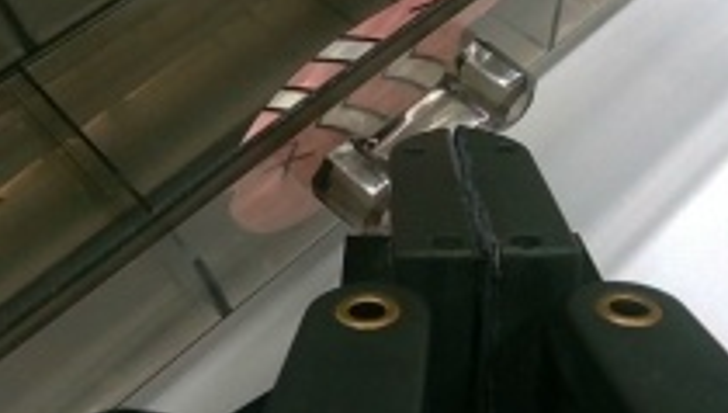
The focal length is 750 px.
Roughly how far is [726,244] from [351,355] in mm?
111

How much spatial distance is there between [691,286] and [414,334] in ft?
0.315

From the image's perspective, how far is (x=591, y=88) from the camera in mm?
175

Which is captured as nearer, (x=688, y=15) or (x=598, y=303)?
(x=598, y=303)

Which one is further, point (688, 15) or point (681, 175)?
point (688, 15)

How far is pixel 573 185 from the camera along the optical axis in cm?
16.1

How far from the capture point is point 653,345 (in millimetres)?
69

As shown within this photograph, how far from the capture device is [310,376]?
0.218 ft

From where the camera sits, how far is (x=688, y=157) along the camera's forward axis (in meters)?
0.163

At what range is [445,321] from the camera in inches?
3.25

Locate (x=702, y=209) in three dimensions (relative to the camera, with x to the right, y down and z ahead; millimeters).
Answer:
(72, 1, 156)

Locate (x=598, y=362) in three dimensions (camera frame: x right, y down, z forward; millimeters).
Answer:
(22, 14, 68)

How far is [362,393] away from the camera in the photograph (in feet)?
0.211

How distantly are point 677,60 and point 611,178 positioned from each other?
4.0 centimetres

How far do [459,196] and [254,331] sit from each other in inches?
2.60

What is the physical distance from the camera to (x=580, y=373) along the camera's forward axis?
0.231ft

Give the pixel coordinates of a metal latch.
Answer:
[428,123]

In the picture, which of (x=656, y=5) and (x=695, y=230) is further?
(x=656, y=5)
